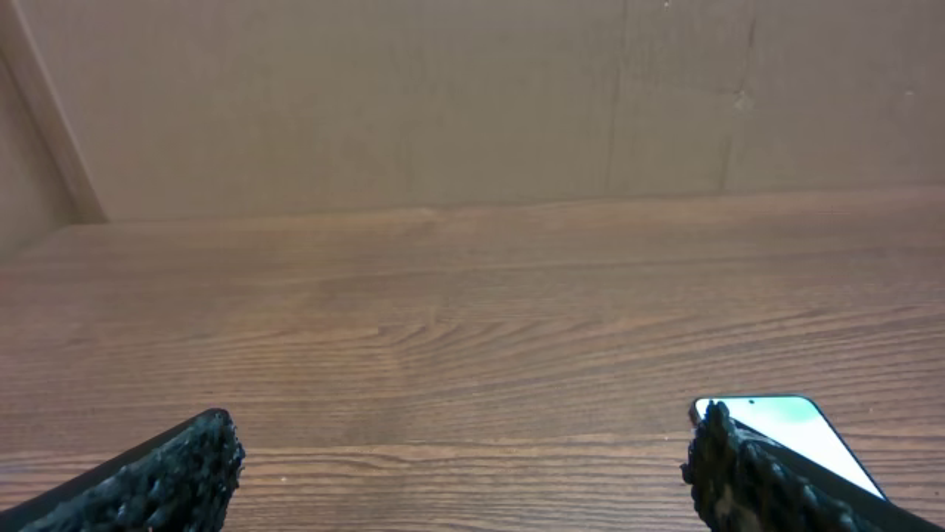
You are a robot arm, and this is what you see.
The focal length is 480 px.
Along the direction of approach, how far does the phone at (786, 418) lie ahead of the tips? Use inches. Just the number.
5.9
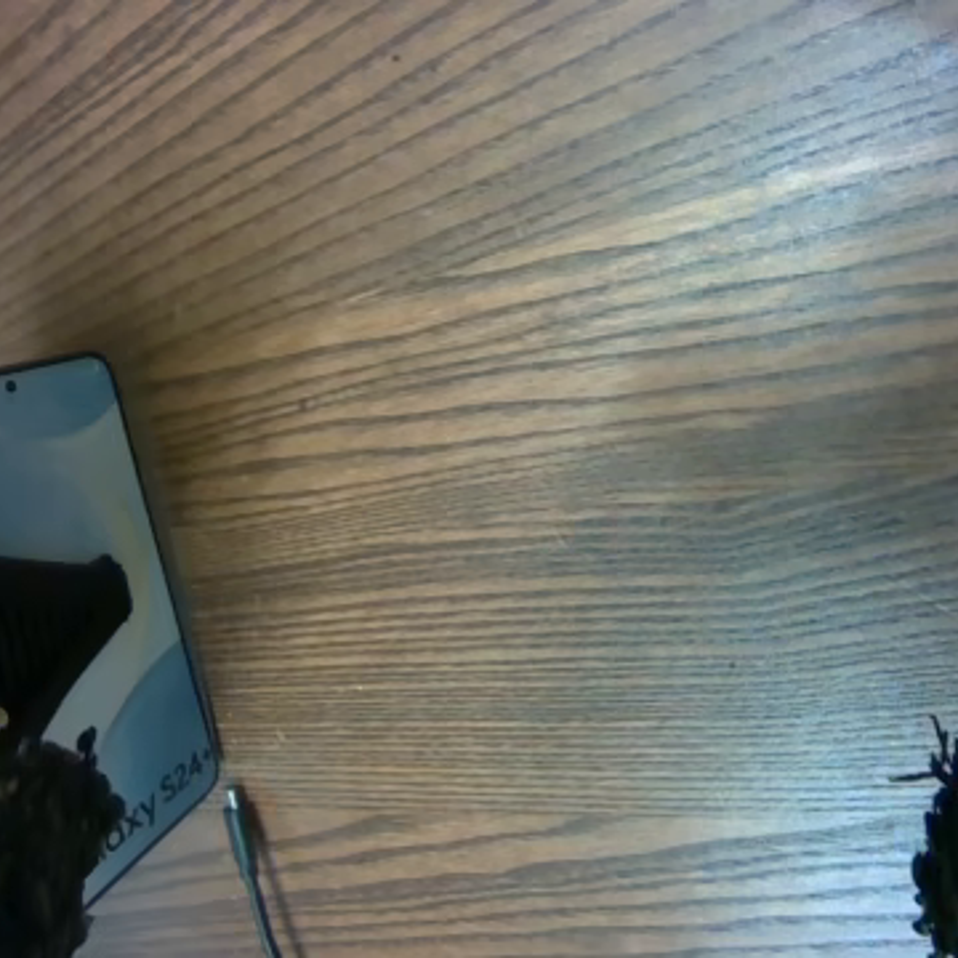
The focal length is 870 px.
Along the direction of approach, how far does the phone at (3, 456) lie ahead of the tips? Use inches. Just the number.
5.4
